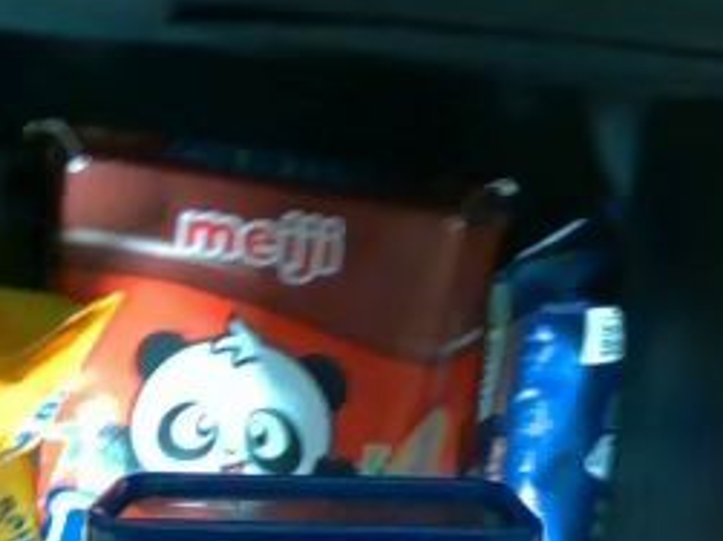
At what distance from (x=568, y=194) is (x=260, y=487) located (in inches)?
4.54

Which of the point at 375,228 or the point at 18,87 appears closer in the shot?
the point at 375,228

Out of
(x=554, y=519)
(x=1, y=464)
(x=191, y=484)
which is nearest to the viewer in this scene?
(x=191, y=484)

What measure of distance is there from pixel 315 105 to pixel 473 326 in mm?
56

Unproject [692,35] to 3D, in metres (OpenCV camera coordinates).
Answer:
(0.034, -0.024, 0.100)

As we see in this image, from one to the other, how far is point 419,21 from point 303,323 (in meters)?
0.05

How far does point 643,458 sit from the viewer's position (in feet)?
0.52

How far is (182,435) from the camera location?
0.458 feet

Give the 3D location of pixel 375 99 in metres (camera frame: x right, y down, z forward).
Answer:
(0.002, -0.031, 0.177)

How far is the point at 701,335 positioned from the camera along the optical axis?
14.4 cm

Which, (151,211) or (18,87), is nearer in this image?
(151,211)

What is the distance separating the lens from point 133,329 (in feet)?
0.45

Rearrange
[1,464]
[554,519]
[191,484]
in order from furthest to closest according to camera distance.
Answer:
[554,519]
[1,464]
[191,484]

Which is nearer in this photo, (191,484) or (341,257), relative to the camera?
(191,484)

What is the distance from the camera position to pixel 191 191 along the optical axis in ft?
0.44

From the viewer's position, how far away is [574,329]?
154 mm

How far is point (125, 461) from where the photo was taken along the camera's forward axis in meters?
0.14

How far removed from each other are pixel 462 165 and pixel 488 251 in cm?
3.6

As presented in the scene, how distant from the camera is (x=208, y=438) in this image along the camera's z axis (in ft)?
0.46

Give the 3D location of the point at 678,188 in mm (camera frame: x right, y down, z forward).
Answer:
(51, -13, 157)

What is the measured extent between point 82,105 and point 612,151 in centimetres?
9.8

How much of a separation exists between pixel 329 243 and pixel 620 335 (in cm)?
5.4

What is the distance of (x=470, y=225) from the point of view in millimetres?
141
